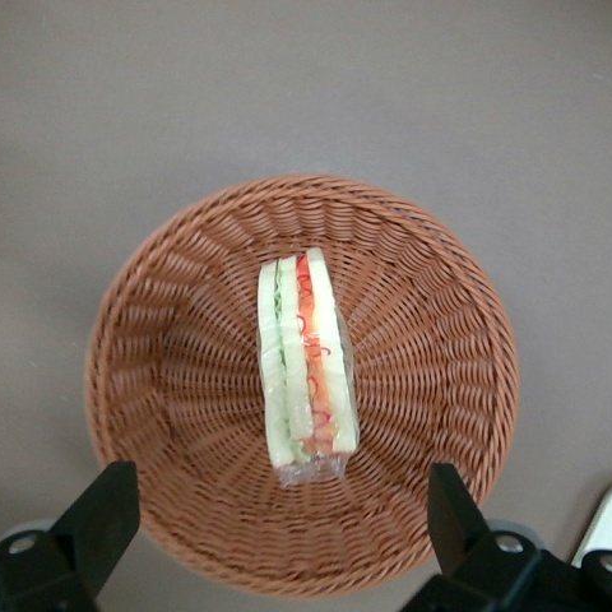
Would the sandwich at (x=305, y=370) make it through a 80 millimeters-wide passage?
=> Yes.
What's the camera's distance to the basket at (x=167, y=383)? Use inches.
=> ~14.7 inches.
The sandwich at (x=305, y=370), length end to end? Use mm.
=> ~144 millimeters.
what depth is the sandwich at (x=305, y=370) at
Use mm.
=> ~283 millimeters.
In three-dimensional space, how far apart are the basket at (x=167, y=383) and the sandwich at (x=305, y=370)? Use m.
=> ~0.143 meters.
